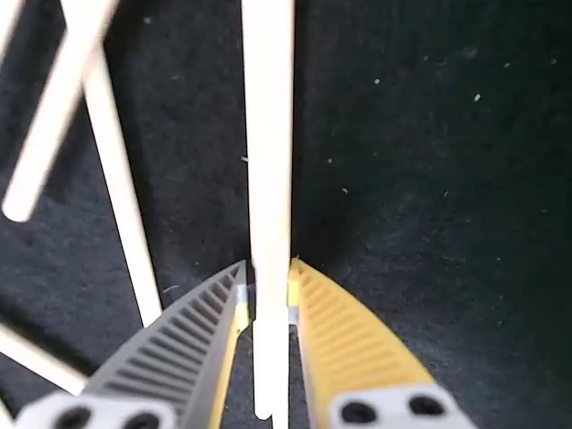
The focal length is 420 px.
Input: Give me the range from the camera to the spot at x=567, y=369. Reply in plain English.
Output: That's 132 mm.
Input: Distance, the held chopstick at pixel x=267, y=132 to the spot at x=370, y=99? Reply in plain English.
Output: 25 mm
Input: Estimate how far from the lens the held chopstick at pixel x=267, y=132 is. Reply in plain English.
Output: Roughly 99 mm from the viewpoint.
